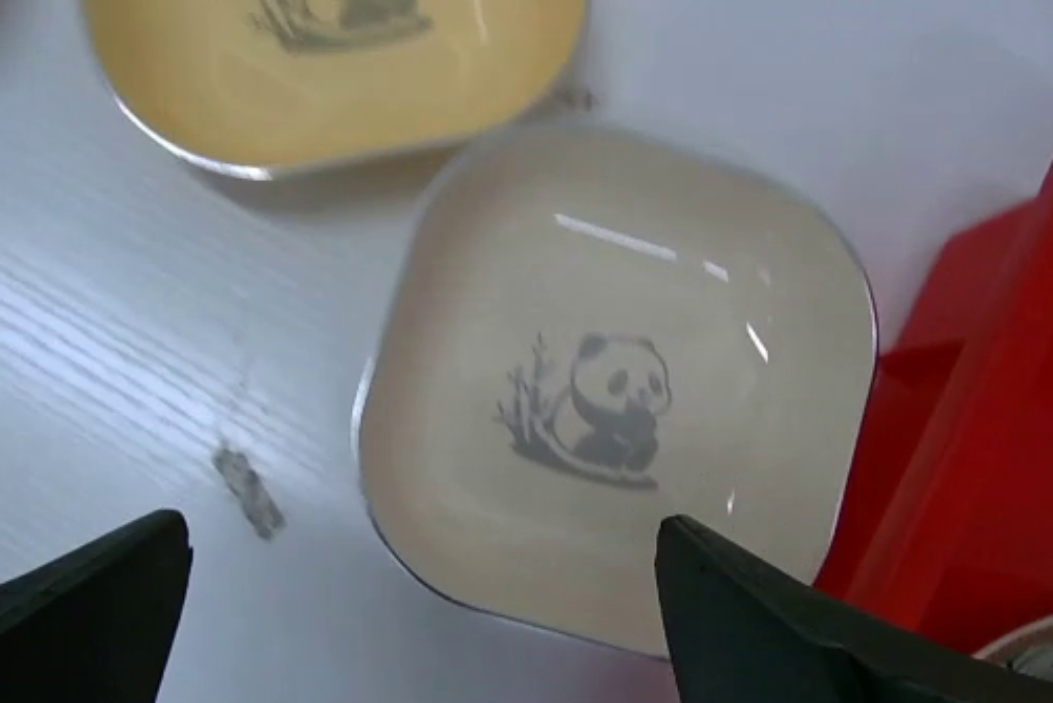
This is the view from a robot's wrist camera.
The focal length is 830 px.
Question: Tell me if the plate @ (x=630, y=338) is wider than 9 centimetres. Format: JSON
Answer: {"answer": true}

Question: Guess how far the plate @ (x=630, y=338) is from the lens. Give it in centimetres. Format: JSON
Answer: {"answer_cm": 27.0}

